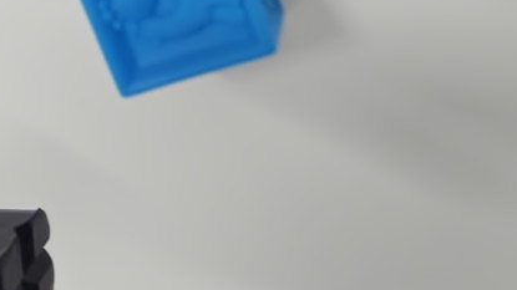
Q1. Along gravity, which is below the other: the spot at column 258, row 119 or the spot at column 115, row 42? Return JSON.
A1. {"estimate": "spot at column 258, row 119"}

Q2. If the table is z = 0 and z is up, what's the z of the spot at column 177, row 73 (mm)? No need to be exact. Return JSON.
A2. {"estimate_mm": 50}

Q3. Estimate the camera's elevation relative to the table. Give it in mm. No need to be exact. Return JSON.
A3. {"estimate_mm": 249}

